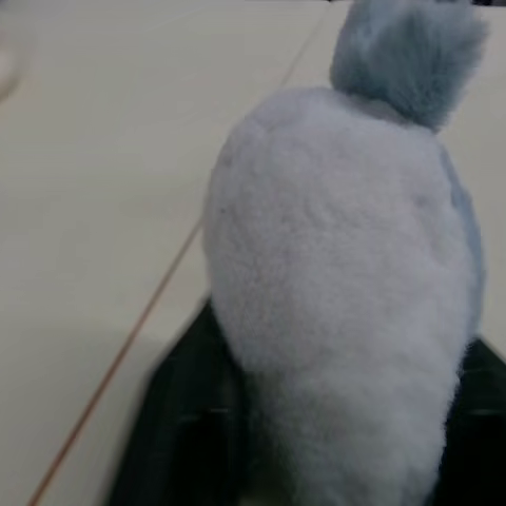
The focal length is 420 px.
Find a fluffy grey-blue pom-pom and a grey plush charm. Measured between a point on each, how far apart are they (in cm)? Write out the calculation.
Fluffy grey-blue pom-pom: pixel (408, 53), depth ≈ 7.4 cm
Grey plush charm: pixel (343, 236), depth ≈ 6.1 cm
Gap in the image plane ≈ 3.6 cm
Depth gap = 7.4 − 6.1 = 1.3 cm
Total distance = √(gap in the image plane² + depth gap²) = √(3.6² + 1.3²) = 3.8 cm
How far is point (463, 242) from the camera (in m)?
0.066
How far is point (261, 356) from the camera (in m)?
0.062
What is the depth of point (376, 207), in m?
0.063
